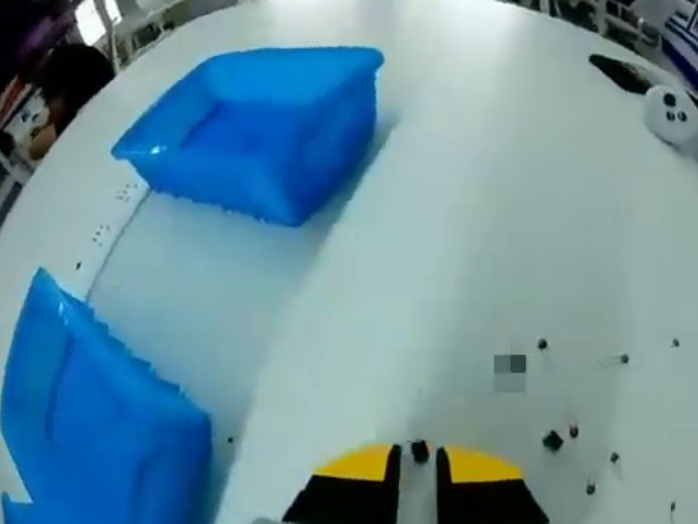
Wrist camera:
### Would the point at (419, 147) be more than 0.1 m from the camera in this shot? Yes or no?
Yes.

### Would the point at (425, 274) be more than 0.07 m from the camera in this shot? Yes or no?
Yes.

### Would the point at (281, 200) be more than 0.3 m from the camera in this shot? Yes or no?
No.

### Would the point at (361, 123) be more than 0.36 m from the camera in this shot? Yes or no?
No.

### Would the point at (262, 496) be more than 0.07 m from the camera in this shot? Yes or no?
Yes.

### Would the point at (157, 420) be more than 0.17 m from the camera in this shot? Yes or no?
No.

